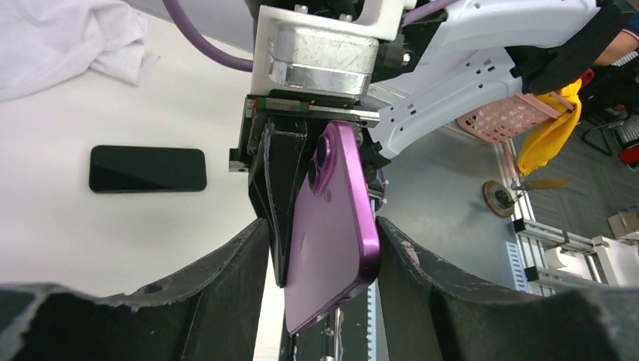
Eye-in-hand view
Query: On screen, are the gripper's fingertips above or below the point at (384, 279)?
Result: above
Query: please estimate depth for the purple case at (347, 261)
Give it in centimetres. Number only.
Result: 12.7
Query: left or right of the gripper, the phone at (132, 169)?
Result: left
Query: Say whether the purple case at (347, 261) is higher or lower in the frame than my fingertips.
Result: lower
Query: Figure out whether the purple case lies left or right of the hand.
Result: right
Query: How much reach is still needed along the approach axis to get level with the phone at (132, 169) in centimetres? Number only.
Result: 22.1
